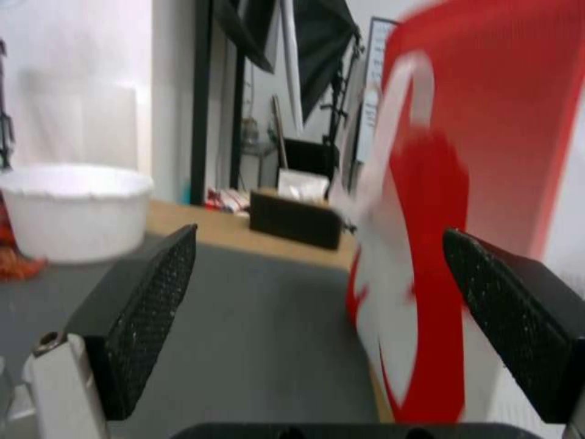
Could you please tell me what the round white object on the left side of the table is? A white bowl
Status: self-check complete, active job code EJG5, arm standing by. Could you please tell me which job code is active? The active job code is EJG5.
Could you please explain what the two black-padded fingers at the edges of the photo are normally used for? They are normally used for gripping and holding objects.
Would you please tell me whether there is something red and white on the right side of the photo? Yes, there is a red and white item on the right side.
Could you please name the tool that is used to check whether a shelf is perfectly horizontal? A spirit level
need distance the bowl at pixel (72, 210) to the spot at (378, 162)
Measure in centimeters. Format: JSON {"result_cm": 45.2}
